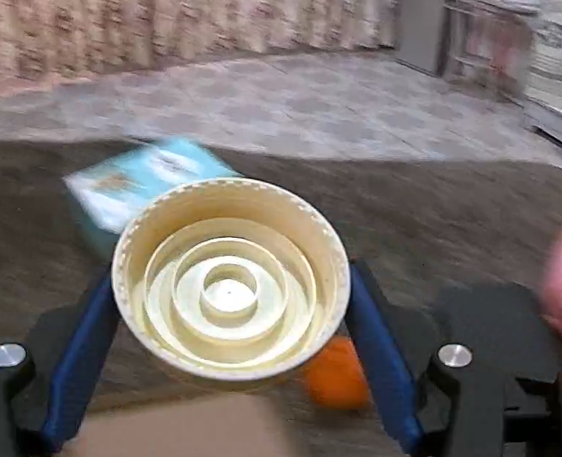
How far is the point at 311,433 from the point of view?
0.232 metres

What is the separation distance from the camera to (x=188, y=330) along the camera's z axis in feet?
0.351

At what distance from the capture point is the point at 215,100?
196.3 cm

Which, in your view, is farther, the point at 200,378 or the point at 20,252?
the point at 20,252

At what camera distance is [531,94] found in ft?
6.063

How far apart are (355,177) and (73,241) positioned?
25.4 centimetres

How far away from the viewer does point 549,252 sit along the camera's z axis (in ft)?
1.146

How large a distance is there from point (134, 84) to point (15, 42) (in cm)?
65.1

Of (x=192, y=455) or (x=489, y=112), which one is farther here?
(x=489, y=112)

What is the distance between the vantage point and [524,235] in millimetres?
367

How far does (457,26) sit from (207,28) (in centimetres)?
147.4

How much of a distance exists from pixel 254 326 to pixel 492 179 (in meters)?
0.397

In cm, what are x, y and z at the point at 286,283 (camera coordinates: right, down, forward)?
(0.1, 1.4, 11.8)

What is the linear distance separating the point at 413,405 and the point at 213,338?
0.166 feet

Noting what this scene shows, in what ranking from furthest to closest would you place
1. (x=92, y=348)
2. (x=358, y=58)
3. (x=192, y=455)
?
(x=358, y=58) → (x=192, y=455) → (x=92, y=348)

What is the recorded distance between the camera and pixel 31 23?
5.846 ft

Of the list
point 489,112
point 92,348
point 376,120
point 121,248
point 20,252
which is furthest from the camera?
point 489,112

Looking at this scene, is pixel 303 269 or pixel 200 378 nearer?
pixel 200 378

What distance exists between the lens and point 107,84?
6.663 feet

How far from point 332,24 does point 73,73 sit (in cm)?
158.3

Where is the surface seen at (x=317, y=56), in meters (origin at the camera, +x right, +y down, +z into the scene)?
(0.242, -1.048, 2.652)

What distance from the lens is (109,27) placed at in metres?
1.990

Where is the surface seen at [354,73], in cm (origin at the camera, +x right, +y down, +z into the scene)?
(42.8, -85.7, 243.1)
